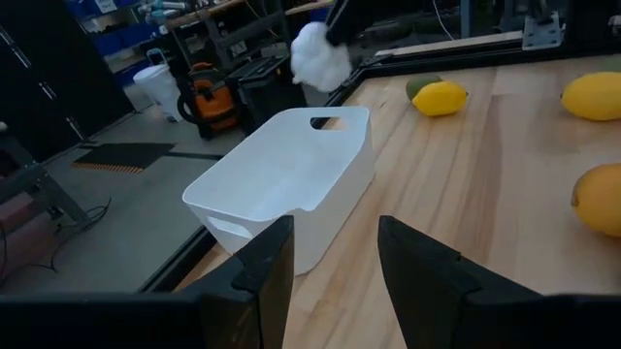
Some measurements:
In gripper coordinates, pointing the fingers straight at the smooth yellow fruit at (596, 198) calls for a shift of 18.8 cm to the right and 3.3 cm down.
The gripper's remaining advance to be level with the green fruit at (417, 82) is 40.7 cm.
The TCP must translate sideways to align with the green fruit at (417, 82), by 15.0 cm to the right.
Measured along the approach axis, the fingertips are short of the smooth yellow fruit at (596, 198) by 10.4 cm.
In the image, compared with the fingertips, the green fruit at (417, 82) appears higher.
